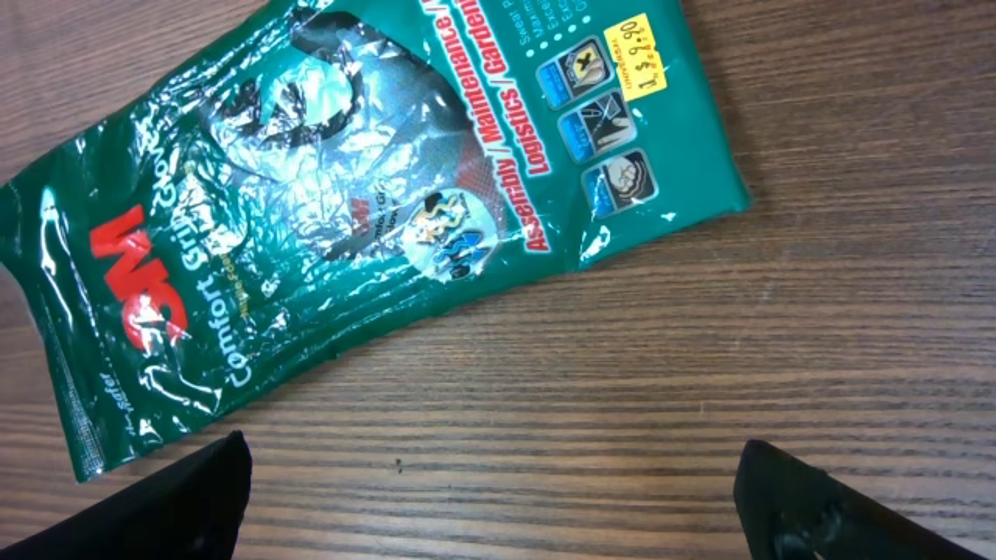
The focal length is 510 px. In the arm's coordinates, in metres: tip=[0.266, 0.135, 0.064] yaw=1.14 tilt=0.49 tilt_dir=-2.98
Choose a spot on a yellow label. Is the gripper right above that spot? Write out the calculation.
Yellow label: pixel (631, 39)
Where the gripper would land: (558, 378)
Offset right in the image ≈ 0.023 m
Offset up in the image ≈ 0.099 m
Image right, in the arm's axes = (cos(yaw), sin(yaw)) = (cos(1.14), sin(1.14)) = (0.418, 0.909)
Image up, in the arm's axes = (-sin(yaw), cos(yaw)) = (-0.909, 0.418)
Move = offset right × image right + offset up × image up = 0.023 × (0.418, 0.909) + 0.099 × (-0.909, 0.418) = (-0.080, 0.062) m
New position = tip + move = (0.266, 0.135) + (-0.080, 0.062) = (0.186, 0.197) m
Distance to move = √((-0.080)² + 0.062²) = 0.101 m
Lined up (within 0.02 m)? 0.101 ≥ 0.02, so no
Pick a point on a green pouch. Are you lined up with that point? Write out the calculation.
Green pouch: pixel (399, 156)
Where the gripper would land: (558, 378)
Offset right in the image ≈ -0.050 m
Offset up in the image ≈ 0.073 m
Image right, in the arm's axes = (cos(yaw), sin(yaw)) = (cos(1.14), sin(1.14)) = (0.418, 0.909)
Image up, in the arm's axes = (-sin(yaw), cos(yaw)) = (-0.909, 0.418)
Move = offset right × image right + offset up × image up = -0.050 × (0.418, 0.909) + 0.073 × (-0.909, 0.418) = (-0.087, -0.015) m
New position = tip + move = (0.266, 0.135) + (-0.087, -0.015) = (0.179, 0.120) m
Distance to move = √((-0.087)² + (-0.015)²) = 0.088 m
Lined up (within 0.02 m)? 0.088 ≥ 0.02, so no
